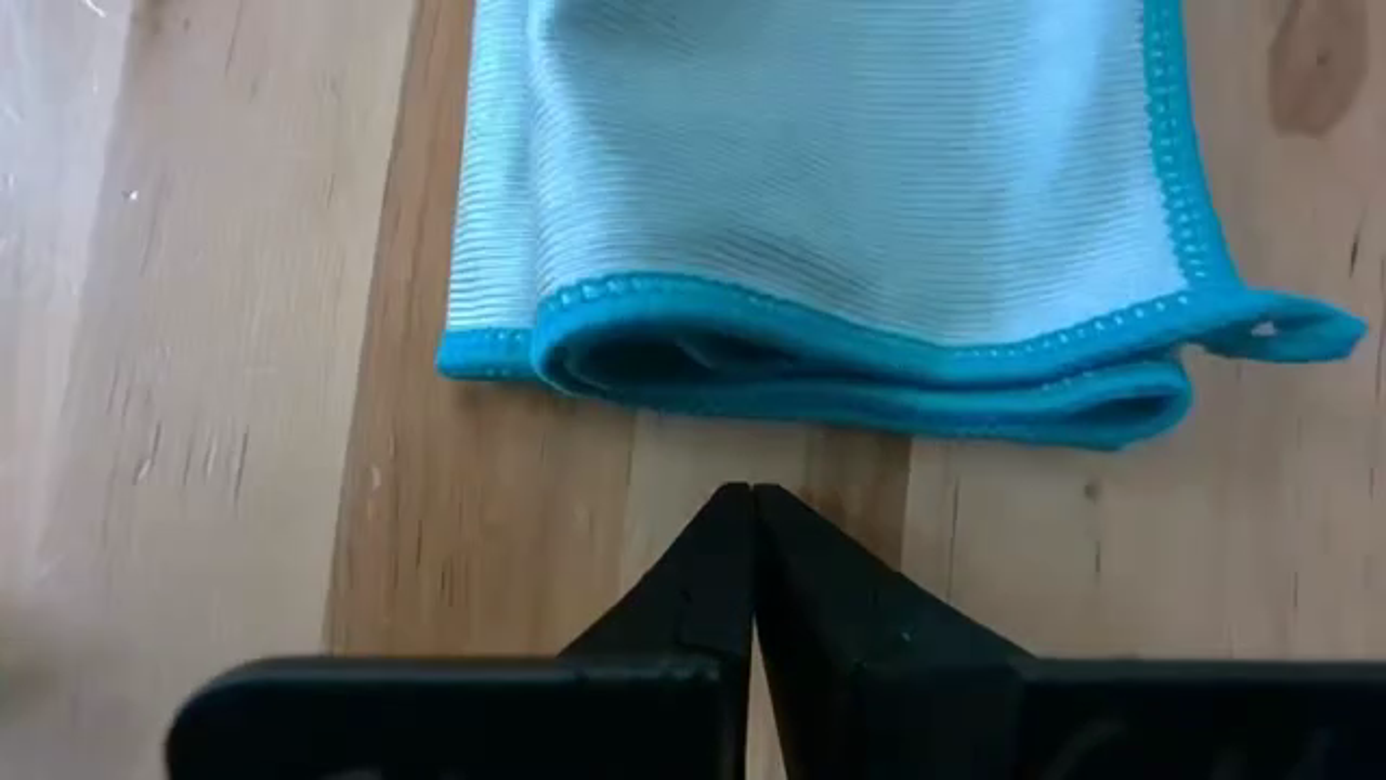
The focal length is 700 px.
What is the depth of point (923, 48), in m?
0.102
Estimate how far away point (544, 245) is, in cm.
8.9
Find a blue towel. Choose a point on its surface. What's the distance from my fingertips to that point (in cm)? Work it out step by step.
Where the fingertips would meet: pixel (763, 519), depth ~ 11.0 cm
Blue towel: pixel (834, 209), depth ~ 9.7 cm
Forward = object depth - fingertip depth = 9.7 - 11.0 = -1.3 cm
Right of the fingertips ~ 0.9 cm
Down from the fingertips ~ -4.5 cm
Distance = sqrt(forward**2 + right**2 + down**2) = sqrt((-1.3)**2 + 0.9**2 + (-4.5)**2) = 4.8 cm
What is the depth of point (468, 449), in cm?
10.0
